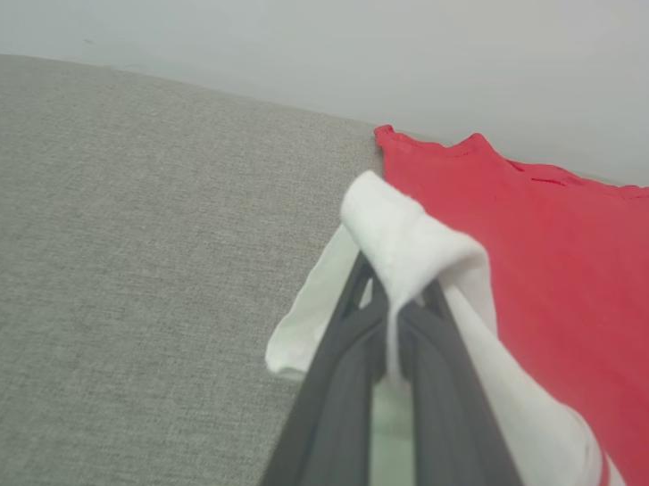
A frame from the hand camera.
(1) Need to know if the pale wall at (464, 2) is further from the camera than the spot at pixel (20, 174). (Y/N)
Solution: Y
